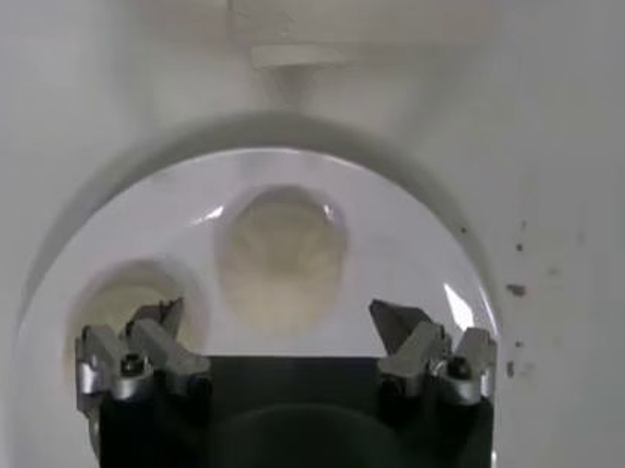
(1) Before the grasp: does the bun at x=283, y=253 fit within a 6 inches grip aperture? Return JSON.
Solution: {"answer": true}
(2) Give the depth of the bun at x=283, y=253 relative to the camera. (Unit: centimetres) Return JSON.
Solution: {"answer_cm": 31.8}
